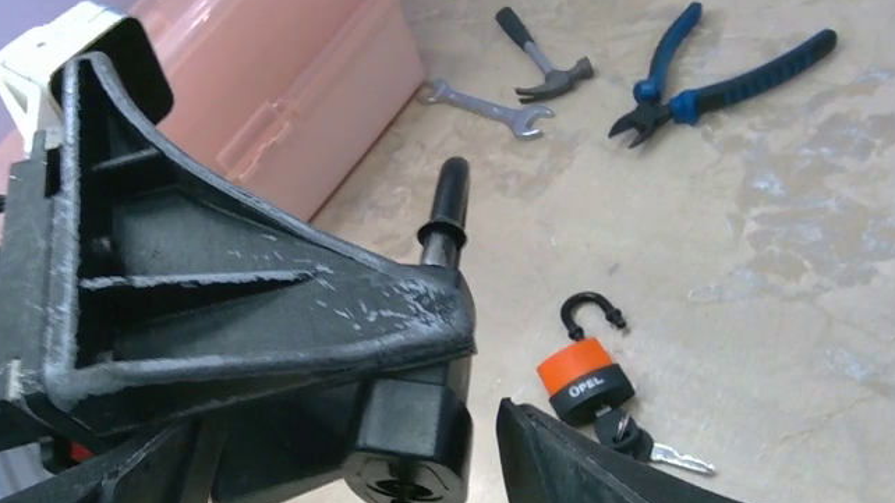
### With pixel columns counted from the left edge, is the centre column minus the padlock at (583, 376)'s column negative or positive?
negative

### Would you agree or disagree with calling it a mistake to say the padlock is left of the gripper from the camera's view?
agree

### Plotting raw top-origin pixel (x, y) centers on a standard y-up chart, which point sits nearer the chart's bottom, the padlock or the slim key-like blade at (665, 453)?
the padlock

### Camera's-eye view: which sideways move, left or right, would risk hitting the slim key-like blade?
right

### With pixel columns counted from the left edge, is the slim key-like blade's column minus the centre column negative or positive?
positive

